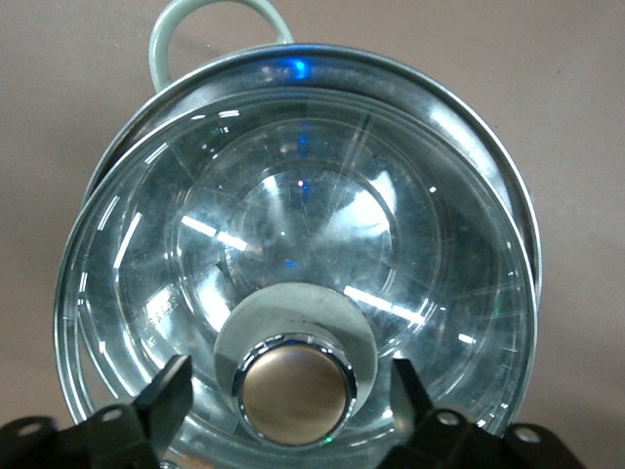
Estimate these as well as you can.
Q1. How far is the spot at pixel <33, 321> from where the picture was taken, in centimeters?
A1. About 33.4 cm

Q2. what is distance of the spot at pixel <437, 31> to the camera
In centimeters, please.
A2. About 28.6 cm

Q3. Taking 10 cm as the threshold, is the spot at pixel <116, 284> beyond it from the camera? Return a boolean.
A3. True

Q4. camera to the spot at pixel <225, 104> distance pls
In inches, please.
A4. About 6.8 in

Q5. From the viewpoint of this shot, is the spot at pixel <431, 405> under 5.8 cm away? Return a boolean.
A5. False

